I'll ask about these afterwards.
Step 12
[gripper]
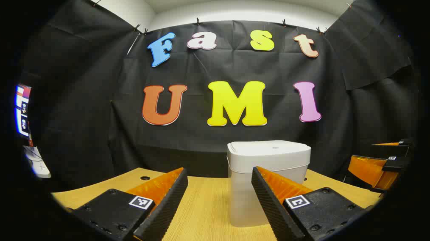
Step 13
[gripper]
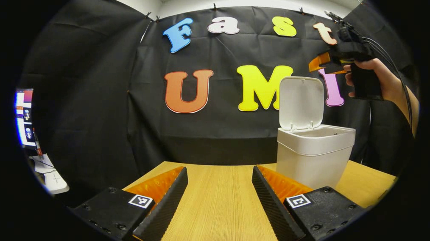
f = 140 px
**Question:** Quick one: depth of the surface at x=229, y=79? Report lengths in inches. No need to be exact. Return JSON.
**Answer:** {"result_in": 29}

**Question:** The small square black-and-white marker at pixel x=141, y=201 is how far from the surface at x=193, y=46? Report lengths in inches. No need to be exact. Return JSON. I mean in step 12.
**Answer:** {"result_in": 39}

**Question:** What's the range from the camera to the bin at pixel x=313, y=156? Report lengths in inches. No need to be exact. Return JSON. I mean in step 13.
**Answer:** {"result_in": 9}

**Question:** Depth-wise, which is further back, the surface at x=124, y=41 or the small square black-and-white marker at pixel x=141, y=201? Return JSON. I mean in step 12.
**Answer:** {"result": "surface at x=124, y=41"}

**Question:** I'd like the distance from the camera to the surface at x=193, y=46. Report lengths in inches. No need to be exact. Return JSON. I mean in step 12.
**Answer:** {"result_in": 32}

